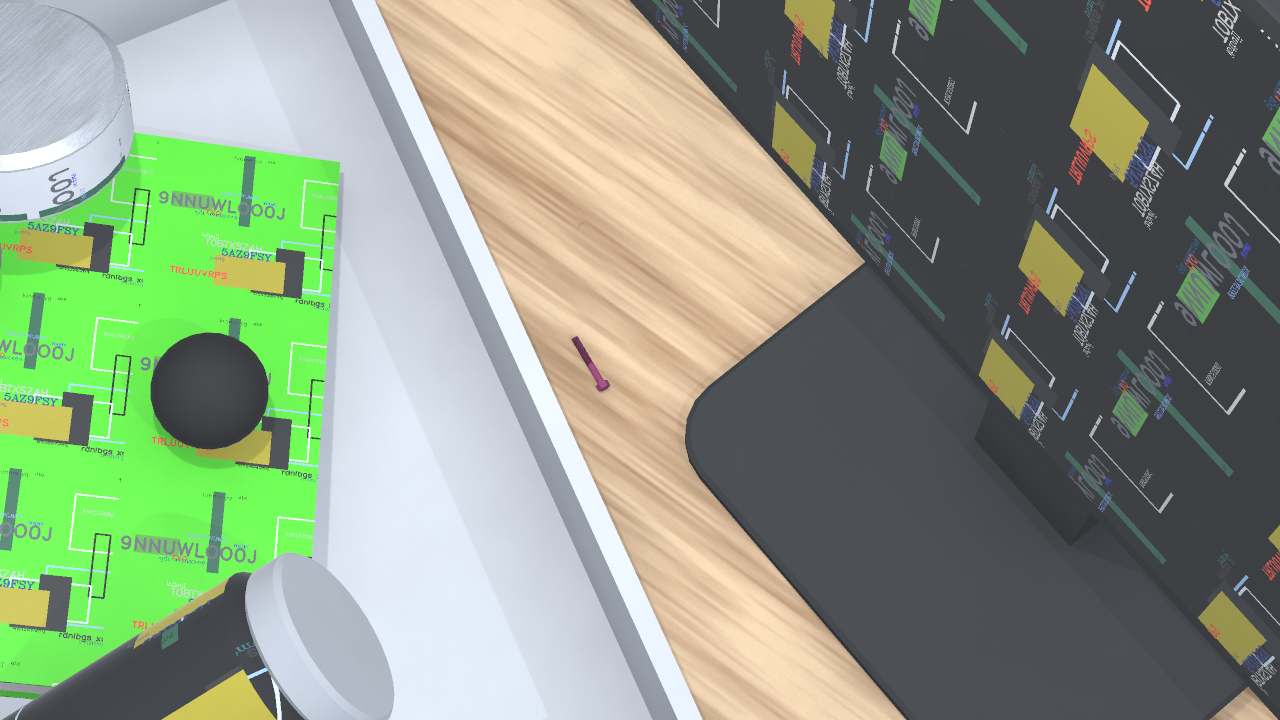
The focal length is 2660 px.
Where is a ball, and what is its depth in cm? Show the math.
Location: (209, 390)
Endpoints: (168, 349), (250, 432)
Apparent size = √((250 - 168)² + (432 - 349)²) = 117 px
Actual size ≈ 4.2 cm
Distance = focal length · actual size / apparent size = 2660 · 4.2 / 117 = 95.5 cm
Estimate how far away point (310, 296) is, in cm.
102.7
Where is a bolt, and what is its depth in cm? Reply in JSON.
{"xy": [591, 365], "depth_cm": 104.6}
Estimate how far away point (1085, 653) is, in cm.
100.2
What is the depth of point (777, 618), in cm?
101.8
